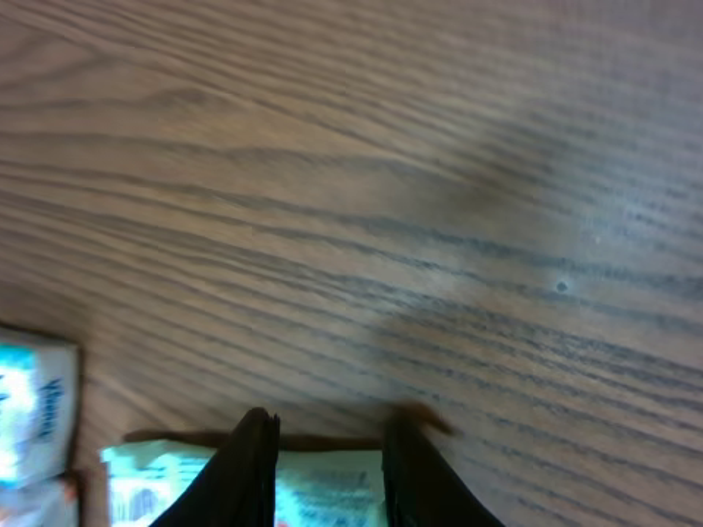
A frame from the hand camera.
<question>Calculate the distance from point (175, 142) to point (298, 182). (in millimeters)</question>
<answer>53 mm</answer>
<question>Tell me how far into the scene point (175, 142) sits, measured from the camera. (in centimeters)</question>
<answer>17.6 cm</answer>
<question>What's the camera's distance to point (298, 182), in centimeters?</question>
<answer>16.2 cm</answer>
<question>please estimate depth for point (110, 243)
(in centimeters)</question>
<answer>18.6 cm</answer>
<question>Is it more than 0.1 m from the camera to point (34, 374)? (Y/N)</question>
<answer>Y</answer>
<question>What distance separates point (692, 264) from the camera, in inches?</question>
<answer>5.1 in</answer>
